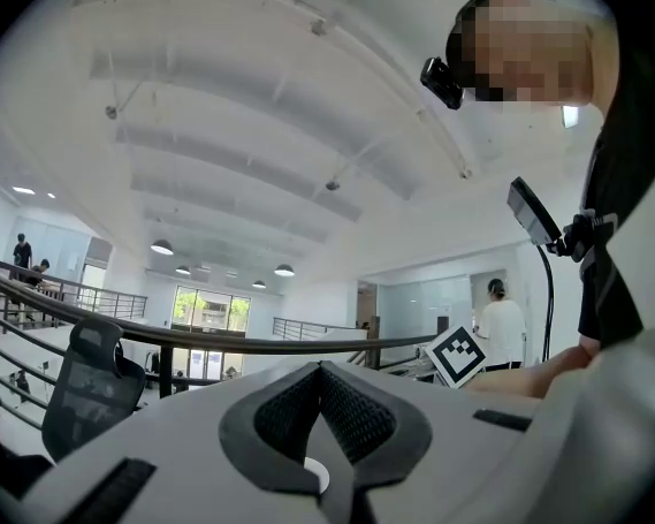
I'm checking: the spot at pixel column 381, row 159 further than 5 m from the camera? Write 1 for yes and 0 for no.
0
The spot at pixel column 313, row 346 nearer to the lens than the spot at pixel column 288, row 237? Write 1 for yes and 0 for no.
1
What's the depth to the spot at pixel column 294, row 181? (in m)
3.58
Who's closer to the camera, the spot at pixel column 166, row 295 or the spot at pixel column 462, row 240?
spot at pixel column 462, row 240
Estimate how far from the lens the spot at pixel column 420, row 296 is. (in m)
4.67
